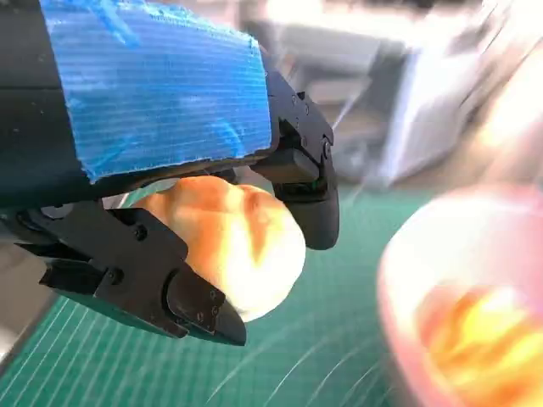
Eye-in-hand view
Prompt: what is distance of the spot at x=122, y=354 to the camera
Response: 220 millimetres, roughly.

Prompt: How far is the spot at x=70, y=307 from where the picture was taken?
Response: It's about 248 millimetres away.

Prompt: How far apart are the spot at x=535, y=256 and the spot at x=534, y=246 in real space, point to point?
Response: My estimate is 7 millimetres.

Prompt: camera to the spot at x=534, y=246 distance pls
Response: It's about 228 millimetres away.

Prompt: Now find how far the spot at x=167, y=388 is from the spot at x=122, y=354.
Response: Close to 42 millimetres.

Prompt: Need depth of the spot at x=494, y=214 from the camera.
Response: Roughly 230 millimetres from the viewpoint.

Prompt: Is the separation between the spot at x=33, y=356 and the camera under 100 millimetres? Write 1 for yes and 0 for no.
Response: 0

